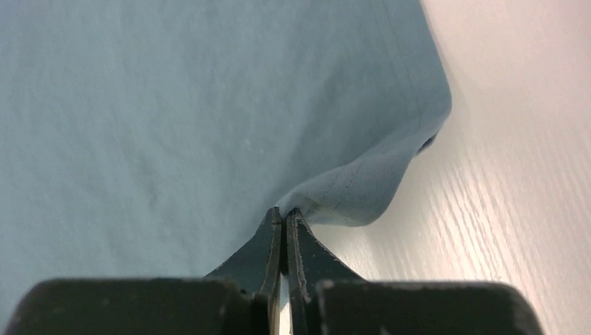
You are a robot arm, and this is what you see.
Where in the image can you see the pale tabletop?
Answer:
(x=532, y=182)
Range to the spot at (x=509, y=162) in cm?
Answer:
17.3 cm
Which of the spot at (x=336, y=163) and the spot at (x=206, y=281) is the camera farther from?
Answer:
The spot at (x=336, y=163)
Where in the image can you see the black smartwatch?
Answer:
Not visible
